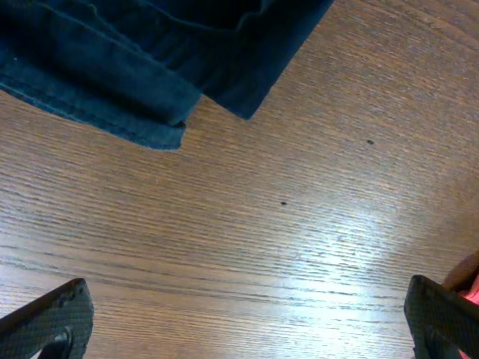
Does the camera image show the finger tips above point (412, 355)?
yes

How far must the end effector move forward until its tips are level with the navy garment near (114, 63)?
35 millimetres

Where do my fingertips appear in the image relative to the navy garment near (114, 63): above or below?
below

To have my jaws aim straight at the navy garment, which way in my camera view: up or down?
up

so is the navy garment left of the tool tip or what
yes

